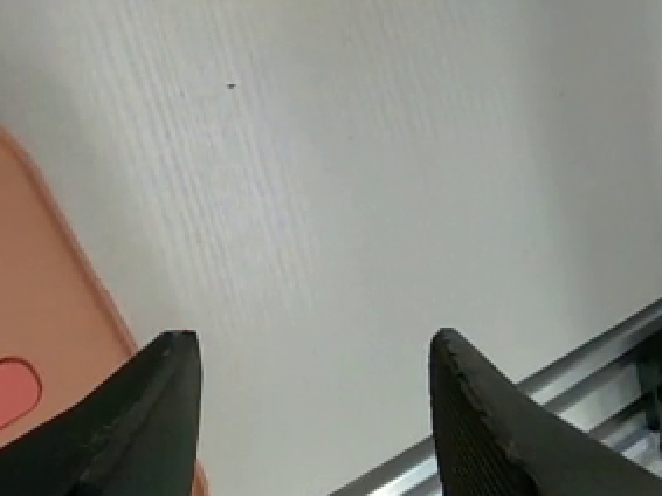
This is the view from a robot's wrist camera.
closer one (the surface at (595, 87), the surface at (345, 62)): the surface at (345, 62)
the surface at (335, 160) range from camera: 14.8 inches
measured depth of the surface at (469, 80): 15.8 inches
